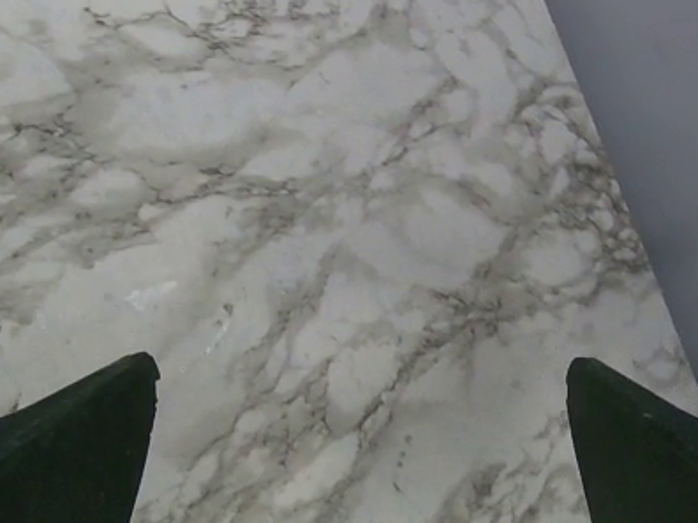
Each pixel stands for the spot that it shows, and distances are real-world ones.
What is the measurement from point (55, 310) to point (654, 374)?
570 mm

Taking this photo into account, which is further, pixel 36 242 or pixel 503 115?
pixel 503 115

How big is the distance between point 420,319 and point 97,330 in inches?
9.45

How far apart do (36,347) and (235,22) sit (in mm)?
264

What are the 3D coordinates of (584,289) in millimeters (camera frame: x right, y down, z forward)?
(228, 27, 655)

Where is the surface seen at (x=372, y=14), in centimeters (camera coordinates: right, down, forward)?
(2.0, -20.4, 57.8)

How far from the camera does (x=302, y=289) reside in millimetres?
489

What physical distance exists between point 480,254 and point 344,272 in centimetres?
14.0

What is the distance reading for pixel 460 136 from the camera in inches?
23.85

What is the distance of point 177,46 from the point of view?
1.565 ft

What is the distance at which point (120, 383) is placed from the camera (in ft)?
0.431

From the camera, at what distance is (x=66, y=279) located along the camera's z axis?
407 millimetres

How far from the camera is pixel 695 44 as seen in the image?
647 millimetres

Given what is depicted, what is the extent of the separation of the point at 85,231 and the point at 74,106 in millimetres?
78

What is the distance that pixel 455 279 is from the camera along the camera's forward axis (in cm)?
56.8

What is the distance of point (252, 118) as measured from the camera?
496 millimetres

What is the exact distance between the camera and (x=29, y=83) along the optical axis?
420 mm

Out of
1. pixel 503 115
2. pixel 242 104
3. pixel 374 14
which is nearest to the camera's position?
pixel 242 104

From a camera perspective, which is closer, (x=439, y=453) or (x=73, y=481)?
(x=73, y=481)

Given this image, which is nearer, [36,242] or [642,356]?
[36,242]

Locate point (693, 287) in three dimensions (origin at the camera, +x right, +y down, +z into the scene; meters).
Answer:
(0.377, 0.029, 0.730)

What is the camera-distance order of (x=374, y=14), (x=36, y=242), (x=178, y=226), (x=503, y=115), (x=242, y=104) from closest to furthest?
(x=36, y=242) → (x=178, y=226) → (x=242, y=104) → (x=374, y=14) → (x=503, y=115)

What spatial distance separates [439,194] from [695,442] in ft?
1.623
